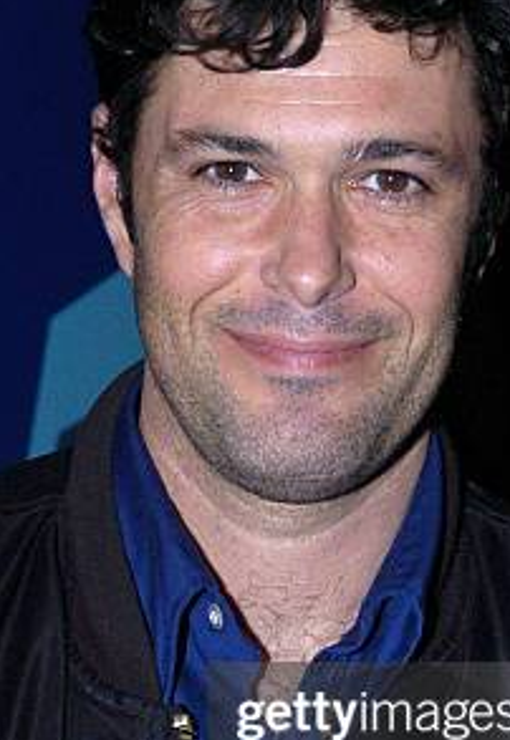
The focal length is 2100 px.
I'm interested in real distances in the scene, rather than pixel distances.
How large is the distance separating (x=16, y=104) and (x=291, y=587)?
0.57 m

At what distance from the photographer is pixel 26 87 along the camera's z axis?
1.71m

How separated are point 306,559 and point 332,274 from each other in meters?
0.19

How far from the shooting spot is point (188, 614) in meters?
1.24

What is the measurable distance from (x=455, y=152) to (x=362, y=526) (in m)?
0.24

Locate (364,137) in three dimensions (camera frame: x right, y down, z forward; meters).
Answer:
(0.07, -0.14, 1.25)

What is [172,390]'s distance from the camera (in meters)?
1.28

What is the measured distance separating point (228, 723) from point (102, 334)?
574 millimetres

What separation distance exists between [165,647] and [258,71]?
1.14 ft

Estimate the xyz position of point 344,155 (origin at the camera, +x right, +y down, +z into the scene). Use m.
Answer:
(0.05, -0.13, 1.25)

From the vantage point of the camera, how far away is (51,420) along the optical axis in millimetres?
1717

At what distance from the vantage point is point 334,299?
1.25 metres

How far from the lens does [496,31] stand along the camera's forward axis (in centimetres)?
137

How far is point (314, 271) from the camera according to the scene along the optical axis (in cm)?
124

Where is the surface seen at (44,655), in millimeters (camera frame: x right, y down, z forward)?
(-123, 166, 1221)

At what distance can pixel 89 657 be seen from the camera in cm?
120

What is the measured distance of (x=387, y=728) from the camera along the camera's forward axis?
4.00 ft

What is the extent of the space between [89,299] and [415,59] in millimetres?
509
